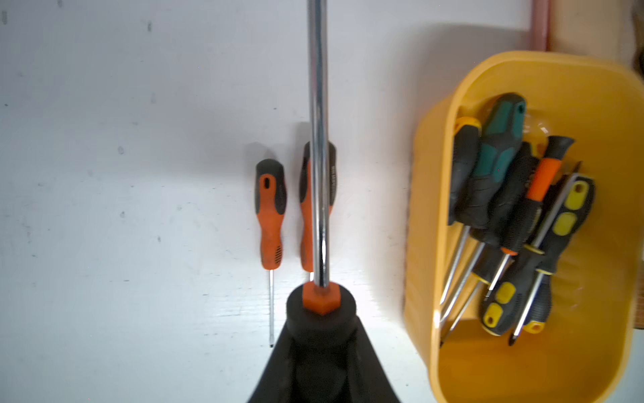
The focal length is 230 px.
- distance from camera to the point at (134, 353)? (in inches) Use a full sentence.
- Measured from the camera, the point at (134, 353) is 7.6 inches away.
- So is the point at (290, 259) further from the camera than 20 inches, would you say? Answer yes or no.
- No
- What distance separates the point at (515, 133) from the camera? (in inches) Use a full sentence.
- Along the camera's viewing axis, the point at (515, 133) is 7.0 inches out.
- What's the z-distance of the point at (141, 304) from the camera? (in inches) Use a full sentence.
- From the viewpoint of this photo, the point at (141, 304) is 7.4 inches away.
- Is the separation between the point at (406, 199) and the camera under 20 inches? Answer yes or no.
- Yes
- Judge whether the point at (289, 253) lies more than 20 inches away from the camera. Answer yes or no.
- No
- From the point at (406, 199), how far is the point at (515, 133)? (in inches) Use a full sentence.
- The estimated distance from the point at (515, 133) to the point at (406, 199) is 3.7 inches.
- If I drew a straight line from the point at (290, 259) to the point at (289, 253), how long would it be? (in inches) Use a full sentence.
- The estimated distance from the point at (289, 253) to the point at (290, 259) is 0.2 inches.
